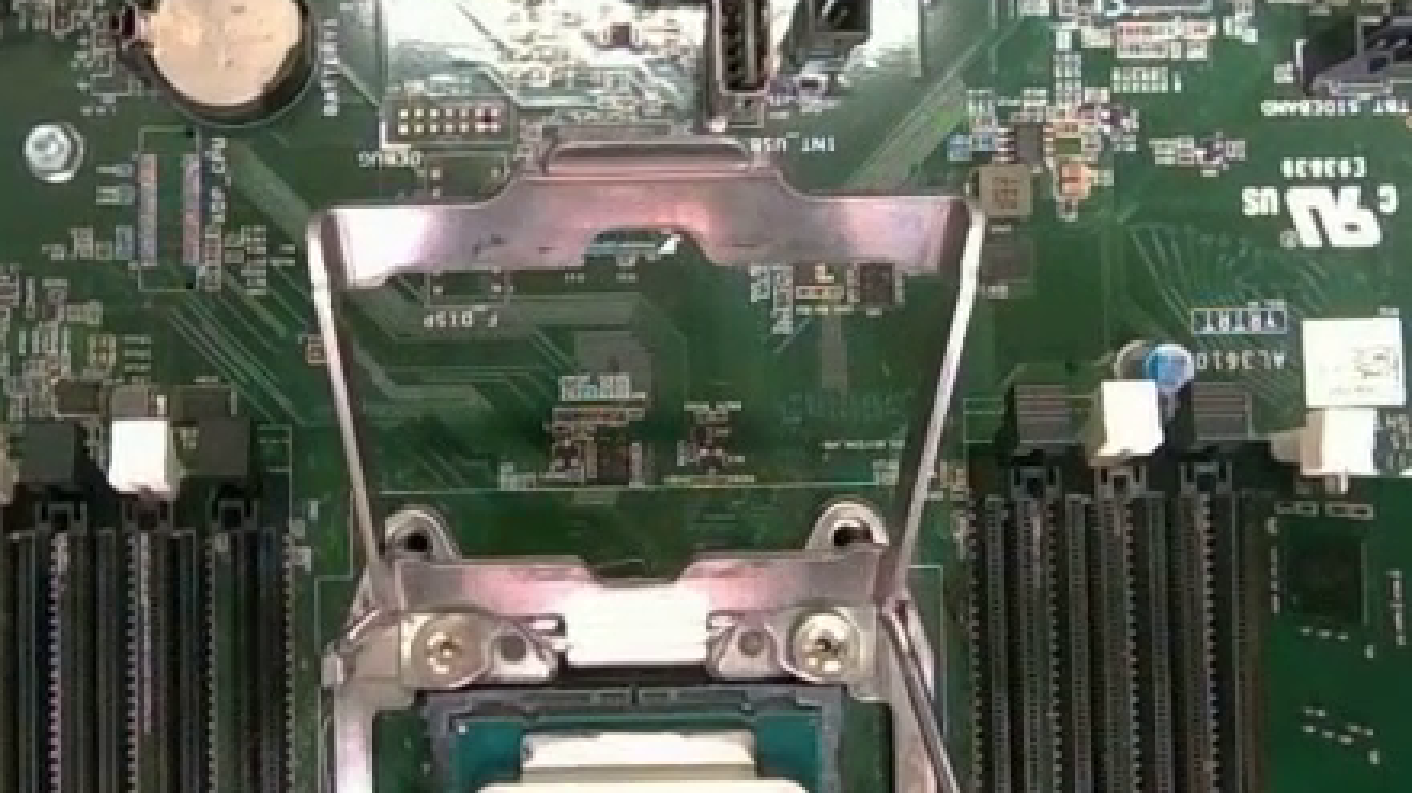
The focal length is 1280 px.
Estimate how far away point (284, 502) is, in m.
0.163
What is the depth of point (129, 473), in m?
0.145
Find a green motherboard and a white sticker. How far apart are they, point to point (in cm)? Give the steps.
Green motherboard: at (1253, 91), depth ≈ 16.6 cm
White sticker: at (1352, 354), depth ≈ 16.4 cm
Difference across the image ≈ 3.7 cm
Depth difference = 16.6 - 16.4 = 0.2 cm
Total distance = √(difference across the image² + depth difference²) = √(3.7² + 0.2²) = 3.7 cm
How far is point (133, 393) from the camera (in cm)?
16.3
